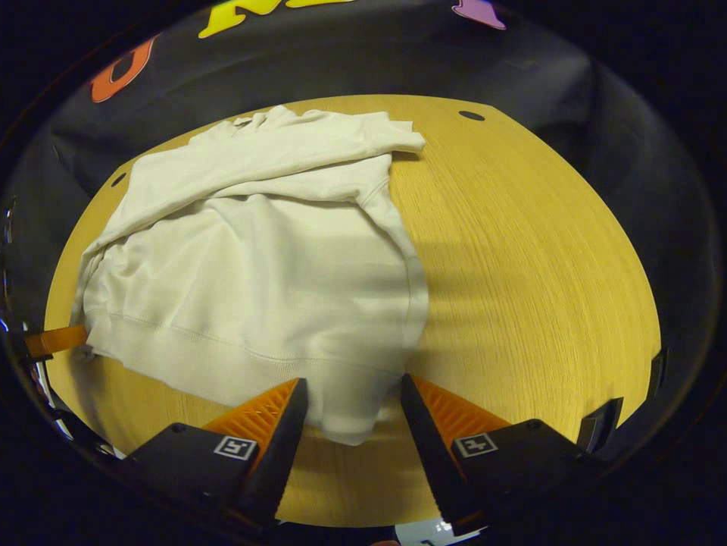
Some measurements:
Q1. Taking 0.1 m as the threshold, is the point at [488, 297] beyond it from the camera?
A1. yes

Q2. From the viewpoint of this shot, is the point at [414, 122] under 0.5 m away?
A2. yes

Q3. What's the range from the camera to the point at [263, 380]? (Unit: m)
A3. Its depth is about 0.13 m.

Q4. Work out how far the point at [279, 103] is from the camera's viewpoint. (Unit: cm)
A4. I'd estimate 42 cm.

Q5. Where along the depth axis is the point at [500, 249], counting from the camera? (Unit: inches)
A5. Depth: 7 in.

